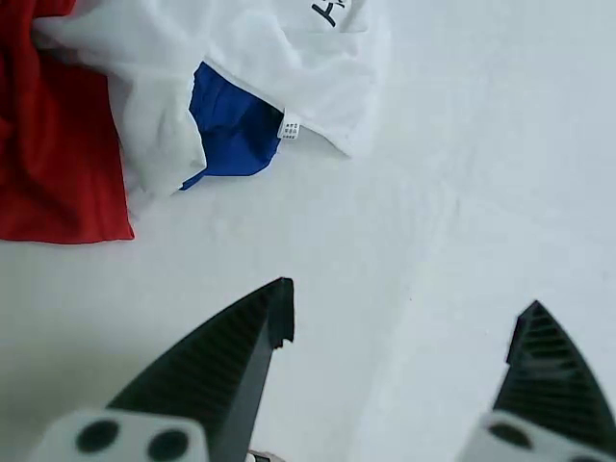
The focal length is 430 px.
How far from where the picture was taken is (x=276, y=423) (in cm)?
27.3

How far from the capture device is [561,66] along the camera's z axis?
0.980 ft

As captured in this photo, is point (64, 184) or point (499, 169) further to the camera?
point (499, 169)

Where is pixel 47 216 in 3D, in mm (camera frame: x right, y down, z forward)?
(-157, -9, 253)

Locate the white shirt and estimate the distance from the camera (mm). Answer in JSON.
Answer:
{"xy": [290, 49], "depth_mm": 277}

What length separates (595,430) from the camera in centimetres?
7.7

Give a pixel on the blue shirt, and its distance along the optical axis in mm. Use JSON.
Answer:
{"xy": [232, 126], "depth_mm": 258}

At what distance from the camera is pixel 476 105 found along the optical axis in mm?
291

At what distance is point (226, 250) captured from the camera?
27.1cm

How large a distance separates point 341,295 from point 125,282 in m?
0.133

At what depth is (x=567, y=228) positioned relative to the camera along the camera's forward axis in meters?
0.298

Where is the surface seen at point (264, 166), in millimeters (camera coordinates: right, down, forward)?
(-34, -40, 269)

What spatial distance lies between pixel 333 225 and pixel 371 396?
0.112 meters

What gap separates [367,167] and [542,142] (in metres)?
0.123

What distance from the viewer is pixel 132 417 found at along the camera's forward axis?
0.252 feet

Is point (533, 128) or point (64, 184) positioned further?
point (533, 128)

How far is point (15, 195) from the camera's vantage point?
9.85 inches

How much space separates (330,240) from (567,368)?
192 mm
